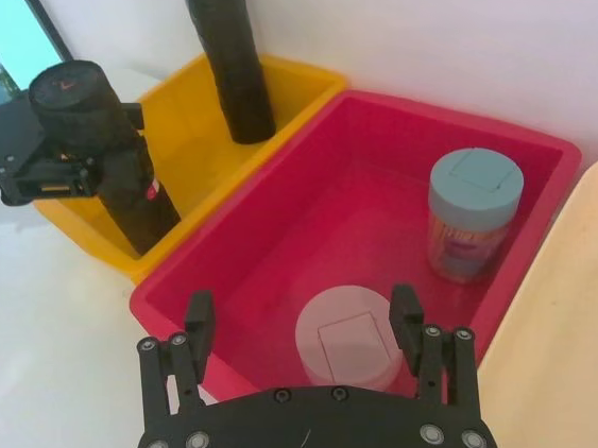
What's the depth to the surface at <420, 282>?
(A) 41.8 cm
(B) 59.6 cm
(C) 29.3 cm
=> (C)
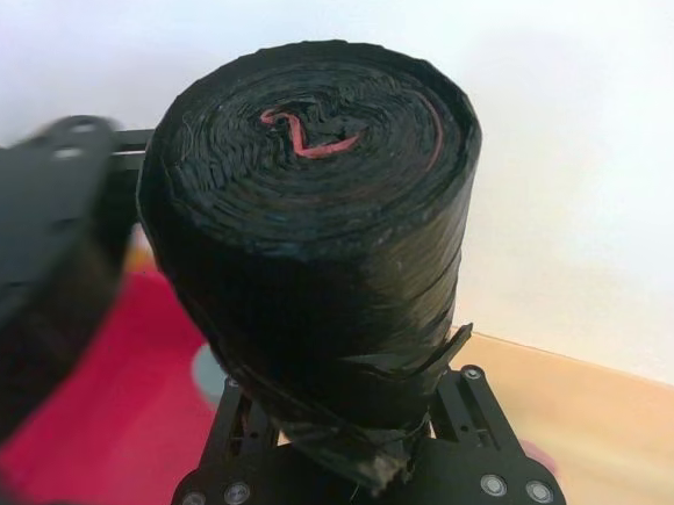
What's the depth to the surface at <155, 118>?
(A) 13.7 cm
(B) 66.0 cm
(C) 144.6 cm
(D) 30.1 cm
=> (D)
